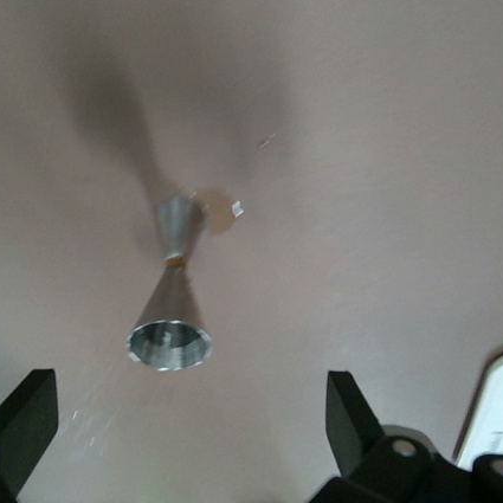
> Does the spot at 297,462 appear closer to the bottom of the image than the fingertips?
yes
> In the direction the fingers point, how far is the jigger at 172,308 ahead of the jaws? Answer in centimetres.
approximately 9.2 cm
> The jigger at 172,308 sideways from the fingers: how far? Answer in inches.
0.7 in to the left
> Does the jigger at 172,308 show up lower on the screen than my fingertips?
no
